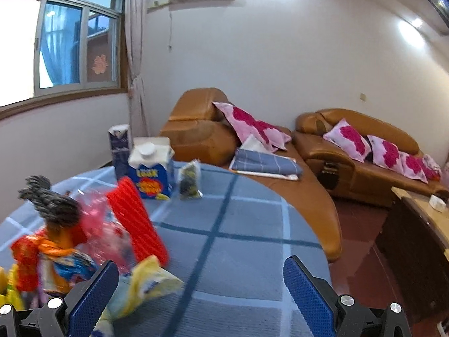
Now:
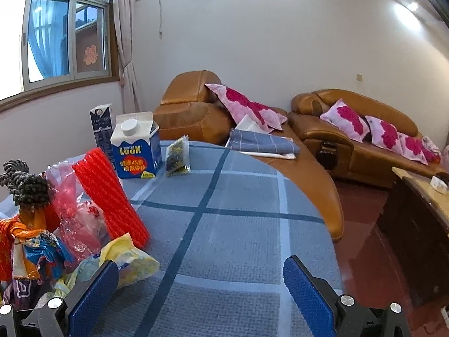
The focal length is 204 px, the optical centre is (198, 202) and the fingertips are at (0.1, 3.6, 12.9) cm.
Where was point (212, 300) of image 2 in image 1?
[225, 313]
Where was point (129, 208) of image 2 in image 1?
[153, 232]
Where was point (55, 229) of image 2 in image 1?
[79, 246]
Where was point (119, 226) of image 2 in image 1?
[144, 248]
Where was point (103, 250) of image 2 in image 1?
[134, 270]
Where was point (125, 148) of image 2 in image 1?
[142, 171]
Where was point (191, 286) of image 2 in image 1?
[207, 301]
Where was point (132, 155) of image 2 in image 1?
[149, 178]
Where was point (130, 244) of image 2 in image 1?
[157, 265]
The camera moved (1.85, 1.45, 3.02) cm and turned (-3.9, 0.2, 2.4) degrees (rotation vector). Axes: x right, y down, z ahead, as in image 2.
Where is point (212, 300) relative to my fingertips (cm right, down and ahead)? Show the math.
In image 1: (225, 313)
Lens distortion: too large to triangulate
Estimated depth ≈ 15.4 cm
Right of the camera ≈ 1.1 cm
Down from the camera ≈ 8.1 cm
From the fingertips = (right, down, depth) - fingertips = (1.1, 8.1, 15.4) - (0.1, 3.6, 12.9) = (1.0, 4.5, 2.5) cm
Between the fingers? no
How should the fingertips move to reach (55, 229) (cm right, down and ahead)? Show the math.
In image 1: (79, 246)
Lens distortion: too large to triangulate
Estimated depth ≈ 18.6 cm
Right of the camera ≈ -16.1 cm
Down from the camera ≈ 3.0 cm
From the fingertips = (right, down, depth) - fingertips = (-16.1, 3.0, 18.6) - (0.1, 3.6, 12.9) = (-16.2, -0.6, 5.7) cm
Between the fingers? no
